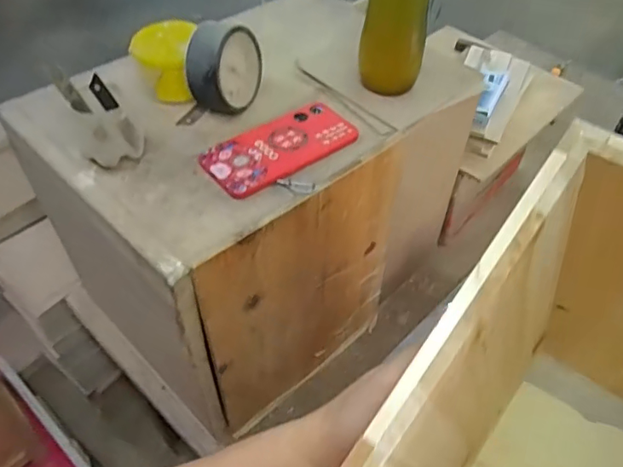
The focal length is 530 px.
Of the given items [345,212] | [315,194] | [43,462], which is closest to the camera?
[315,194]

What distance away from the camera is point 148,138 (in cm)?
57.2

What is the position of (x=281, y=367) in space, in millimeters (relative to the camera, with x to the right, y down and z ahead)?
(-39, 177, 699)

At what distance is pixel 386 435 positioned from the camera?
28.0 centimetres

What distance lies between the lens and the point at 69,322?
3.393 feet

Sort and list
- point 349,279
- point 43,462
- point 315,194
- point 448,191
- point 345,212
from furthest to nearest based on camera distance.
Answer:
point 43,462, point 448,191, point 349,279, point 345,212, point 315,194

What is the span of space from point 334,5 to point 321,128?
0.30 meters

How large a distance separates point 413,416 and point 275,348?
0.38 meters

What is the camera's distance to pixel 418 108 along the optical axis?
2.030ft

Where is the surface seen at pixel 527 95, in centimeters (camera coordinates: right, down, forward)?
(38.4, -24.7, 91.4)

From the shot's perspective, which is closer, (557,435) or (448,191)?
(557,435)

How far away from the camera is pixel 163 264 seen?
46.9cm

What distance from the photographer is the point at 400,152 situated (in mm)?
599

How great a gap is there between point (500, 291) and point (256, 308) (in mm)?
319

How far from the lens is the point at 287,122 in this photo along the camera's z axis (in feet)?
1.94

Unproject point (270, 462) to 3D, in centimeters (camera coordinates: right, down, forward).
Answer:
(-2.5, 14.3, 33.2)

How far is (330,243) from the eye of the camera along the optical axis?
599 millimetres

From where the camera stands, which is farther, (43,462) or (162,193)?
(43,462)

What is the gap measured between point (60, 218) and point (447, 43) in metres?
0.74

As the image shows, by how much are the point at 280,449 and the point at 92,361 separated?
0.87 m

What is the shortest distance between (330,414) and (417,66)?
0.44m

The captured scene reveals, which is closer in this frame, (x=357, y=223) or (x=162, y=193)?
(x=162, y=193)

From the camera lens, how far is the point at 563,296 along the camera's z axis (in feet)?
1.61
